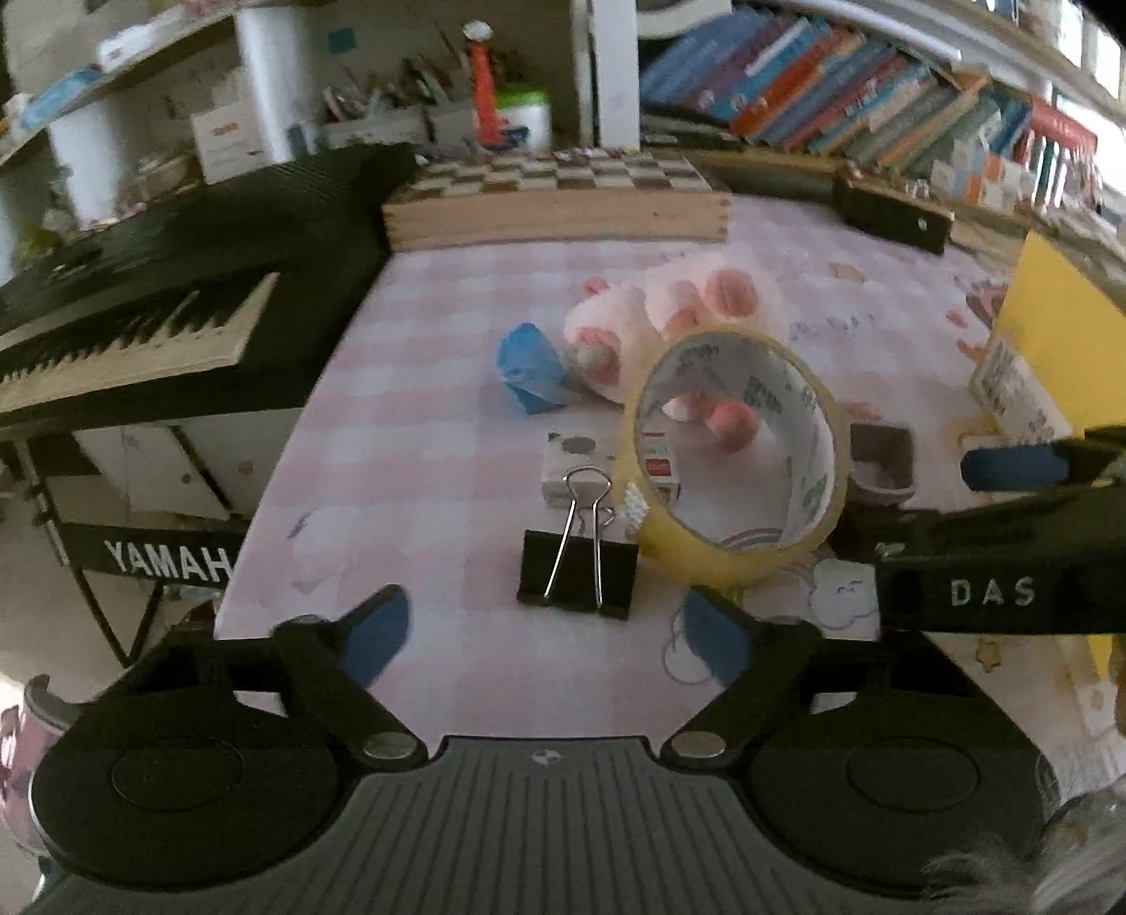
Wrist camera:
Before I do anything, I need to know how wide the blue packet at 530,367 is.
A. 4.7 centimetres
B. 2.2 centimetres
A. 4.7 centimetres

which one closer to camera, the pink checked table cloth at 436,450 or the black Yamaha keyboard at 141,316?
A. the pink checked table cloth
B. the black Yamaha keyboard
A. the pink checked table cloth

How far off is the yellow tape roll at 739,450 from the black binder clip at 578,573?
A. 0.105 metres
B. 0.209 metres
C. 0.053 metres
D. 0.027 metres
A. 0.105 metres

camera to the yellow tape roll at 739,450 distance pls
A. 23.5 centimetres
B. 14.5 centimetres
A. 23.5 centimetres

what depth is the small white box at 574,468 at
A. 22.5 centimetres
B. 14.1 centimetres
A. 22.5 centimetres

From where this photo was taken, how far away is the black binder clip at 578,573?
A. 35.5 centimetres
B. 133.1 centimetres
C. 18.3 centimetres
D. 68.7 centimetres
C. 18.3 centimetres

